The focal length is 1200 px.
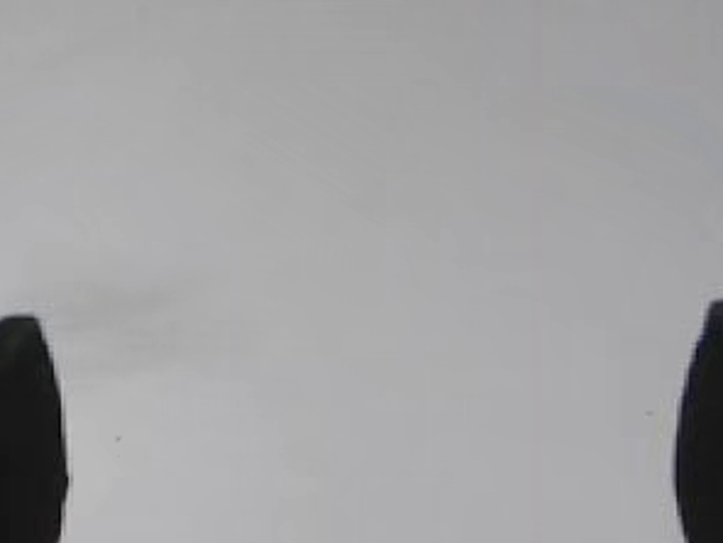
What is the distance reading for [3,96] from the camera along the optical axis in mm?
394

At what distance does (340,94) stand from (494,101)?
0.172 feet

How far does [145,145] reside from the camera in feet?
1.265

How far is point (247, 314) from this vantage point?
0.356 metres

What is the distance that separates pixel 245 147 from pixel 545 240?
0.331 feet

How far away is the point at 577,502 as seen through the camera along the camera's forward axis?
33.1cm

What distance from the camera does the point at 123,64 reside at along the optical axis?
40.3 cm

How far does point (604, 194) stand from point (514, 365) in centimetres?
7.0

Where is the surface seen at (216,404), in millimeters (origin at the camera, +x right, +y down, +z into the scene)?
(-40, 37, 341)

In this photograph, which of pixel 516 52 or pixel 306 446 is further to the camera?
pixel 516 52

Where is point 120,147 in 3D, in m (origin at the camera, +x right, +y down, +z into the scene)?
(-0.077, -0.040, 0.385)

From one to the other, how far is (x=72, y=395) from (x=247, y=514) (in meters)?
0.061

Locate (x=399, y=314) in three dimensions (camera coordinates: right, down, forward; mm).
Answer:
(11, 13, 358)

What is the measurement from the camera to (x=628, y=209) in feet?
1.250

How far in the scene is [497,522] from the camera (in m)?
0.327

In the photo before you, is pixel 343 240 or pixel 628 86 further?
pixel 628 86

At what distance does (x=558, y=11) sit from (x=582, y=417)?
0.516 feet

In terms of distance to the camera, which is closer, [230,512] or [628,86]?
[230,512]

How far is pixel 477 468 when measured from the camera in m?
0.334

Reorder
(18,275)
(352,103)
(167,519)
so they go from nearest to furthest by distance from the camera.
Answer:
1. (167,519)
2. (18,275)
3. (352,103)

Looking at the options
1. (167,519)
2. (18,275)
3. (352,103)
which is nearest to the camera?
(167,519)

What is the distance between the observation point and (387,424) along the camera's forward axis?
0.340 meters
